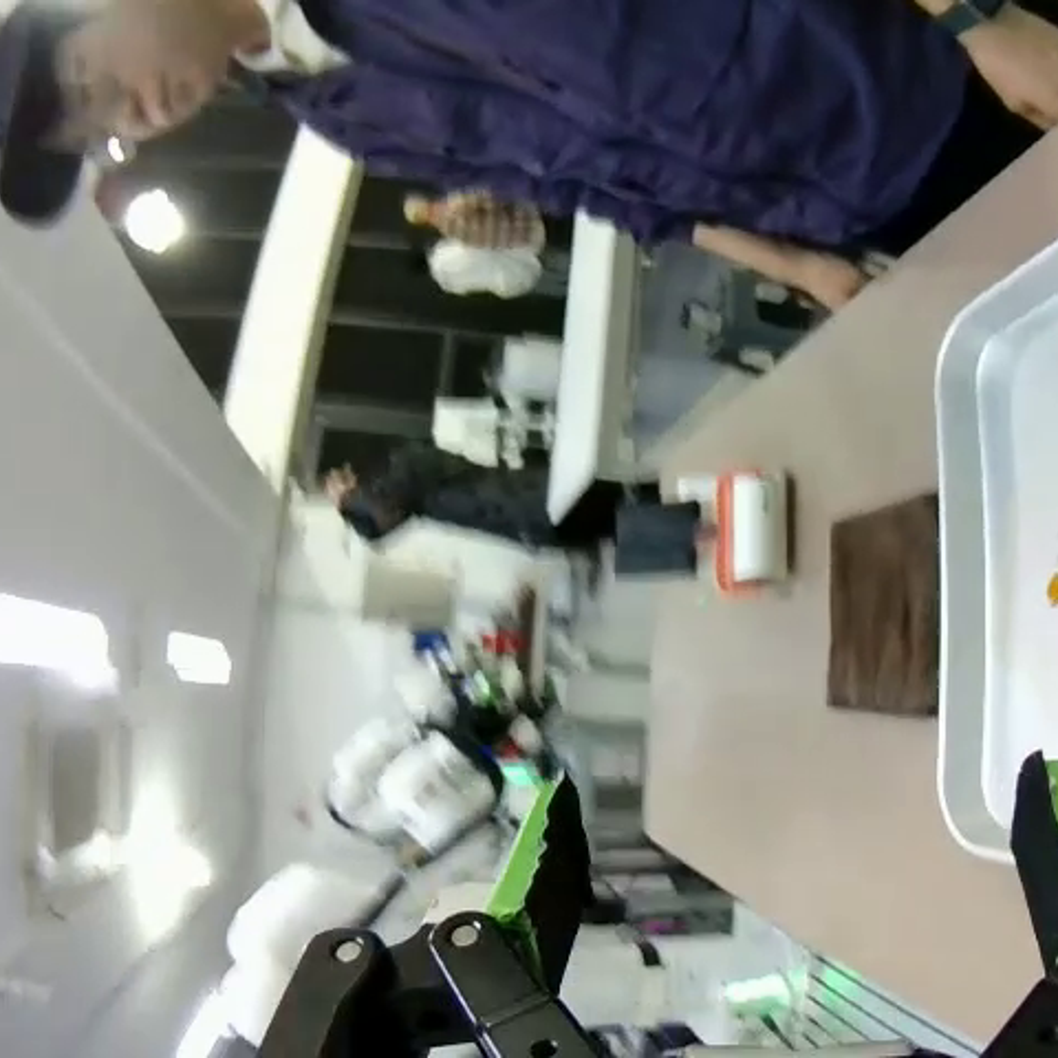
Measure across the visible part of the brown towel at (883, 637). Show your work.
True size ≈ 15.8 cm
Endpoints: (883, 508), (883, 713)
Size in the image = 713 - 508 = 205 px
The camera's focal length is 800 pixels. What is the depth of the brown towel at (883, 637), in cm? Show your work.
Depth = focal length * true size / size in the image = 800 * 15.8 / 205 = 61.7 cm
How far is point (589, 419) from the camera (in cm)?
204.6
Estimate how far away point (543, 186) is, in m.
0.72
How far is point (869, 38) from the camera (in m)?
0.51
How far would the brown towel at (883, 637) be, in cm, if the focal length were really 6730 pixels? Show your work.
Depth = focal length * true size / size in the image = 6730 * 15.8 / 205 = 518.7 cm
